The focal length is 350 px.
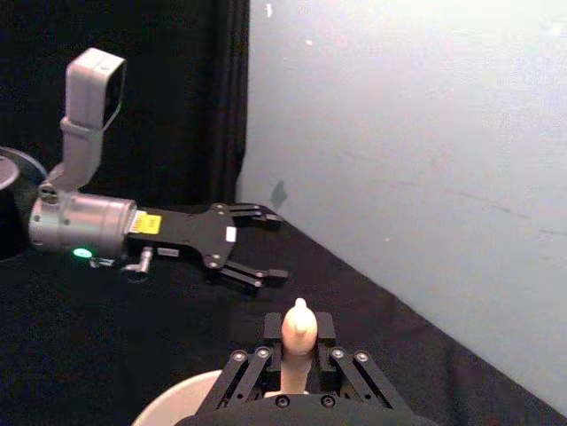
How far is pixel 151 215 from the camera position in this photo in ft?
1.08

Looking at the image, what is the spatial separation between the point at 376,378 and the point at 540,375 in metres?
0.36

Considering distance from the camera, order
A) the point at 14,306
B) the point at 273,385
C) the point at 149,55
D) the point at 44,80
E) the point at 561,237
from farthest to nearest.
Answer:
the point at 149,55
the point at 44,80
the point at 14,306
the point at 561,237
the point at 273,385

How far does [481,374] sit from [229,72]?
82.1 cm

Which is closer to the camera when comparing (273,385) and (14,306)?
(273,385)

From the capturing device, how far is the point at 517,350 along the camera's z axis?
38.4 cm

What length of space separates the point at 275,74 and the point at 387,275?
1.692ft

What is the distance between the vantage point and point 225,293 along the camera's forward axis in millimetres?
482

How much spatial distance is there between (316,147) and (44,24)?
2.084 feet

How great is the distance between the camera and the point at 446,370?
381 mm

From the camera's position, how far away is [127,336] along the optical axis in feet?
1.23

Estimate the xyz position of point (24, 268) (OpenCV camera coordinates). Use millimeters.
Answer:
(-355, 76, 476)

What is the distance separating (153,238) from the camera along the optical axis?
310 mm

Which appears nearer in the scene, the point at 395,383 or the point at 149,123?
the point at 395,383

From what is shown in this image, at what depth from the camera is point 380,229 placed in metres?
0.55

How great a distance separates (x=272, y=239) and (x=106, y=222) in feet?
1.32

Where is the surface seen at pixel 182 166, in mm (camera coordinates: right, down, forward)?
(-275, -129, 962)

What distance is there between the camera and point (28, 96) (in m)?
0.76

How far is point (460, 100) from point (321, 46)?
31.5cm

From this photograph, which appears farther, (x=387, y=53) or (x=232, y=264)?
(x=387, y=53)

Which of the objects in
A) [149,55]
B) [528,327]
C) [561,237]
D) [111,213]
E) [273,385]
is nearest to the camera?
[273,385]

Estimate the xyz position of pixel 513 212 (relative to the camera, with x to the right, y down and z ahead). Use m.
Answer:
(0.253, -0.001, 0.378)

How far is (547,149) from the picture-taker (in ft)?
1.14
